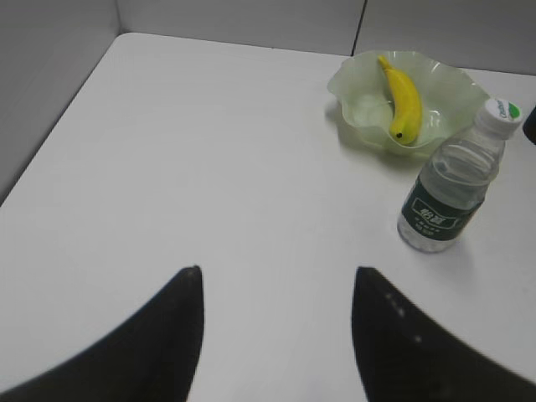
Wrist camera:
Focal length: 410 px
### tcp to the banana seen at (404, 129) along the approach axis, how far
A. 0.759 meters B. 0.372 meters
B. 0.372 meters

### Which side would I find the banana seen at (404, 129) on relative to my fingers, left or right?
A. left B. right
B. right

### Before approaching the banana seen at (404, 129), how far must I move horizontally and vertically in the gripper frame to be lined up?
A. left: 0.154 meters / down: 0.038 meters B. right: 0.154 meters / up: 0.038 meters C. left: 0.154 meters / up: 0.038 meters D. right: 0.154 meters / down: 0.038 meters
D. right: 0.154 meters / down: 0.038 meters

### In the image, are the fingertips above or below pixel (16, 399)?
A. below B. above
B. above

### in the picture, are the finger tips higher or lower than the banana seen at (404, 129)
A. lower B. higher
A. lower

